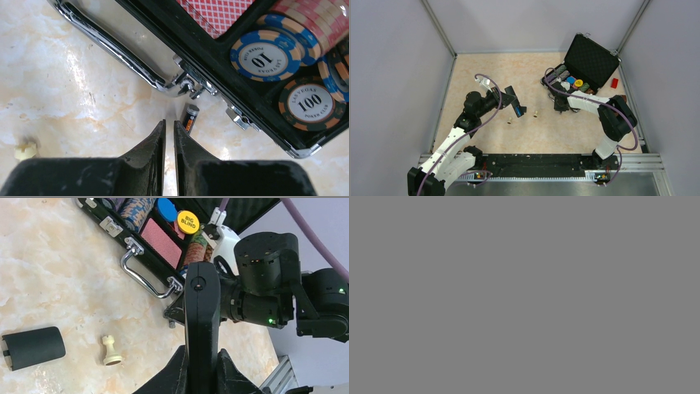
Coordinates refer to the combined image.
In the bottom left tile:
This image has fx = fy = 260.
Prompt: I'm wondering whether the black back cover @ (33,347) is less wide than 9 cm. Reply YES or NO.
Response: YES.

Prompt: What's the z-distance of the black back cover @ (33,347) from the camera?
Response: I'd estimate 28.4 cm.

